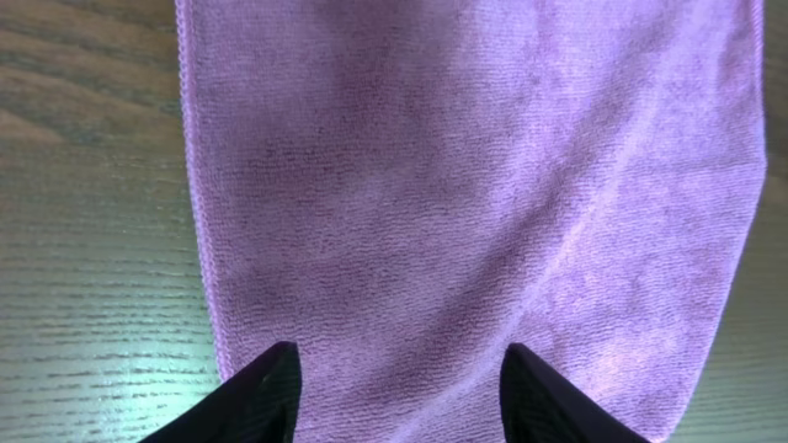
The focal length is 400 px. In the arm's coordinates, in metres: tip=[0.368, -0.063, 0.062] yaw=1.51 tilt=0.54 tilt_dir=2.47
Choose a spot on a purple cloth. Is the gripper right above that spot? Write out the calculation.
Purple cloth: at (477, 166)
Where the gripper would land: (337, 301)
Error right in the image: about 0.062 m
Error up in the image: about 0.058 m
Image right, in the arm's axes = (cos(yaw), sin(yaw)) = (cos(1.51), sin(1.51)) = (0.061, 0.998)
Image up, in the arm's axes = (-sin(yaw), cos(yaw)) = (-0.998, 0.061)
Move = error right * image right + error up * image up = 0.062 * (0.061, 0.998) + 0.058 * (-0.998, 0.061) = (-0.054, 0.065) m
Goal = tip + move = (0.368, -0.063) + (-0.054, 0.065) = (0.314, 0.002) m
Length of the move = sqrt((-0.054)^2 + 0.065^2) = 0.085 m
Lined up (within 0.02 m)? 0.085 >= 0.02, so no
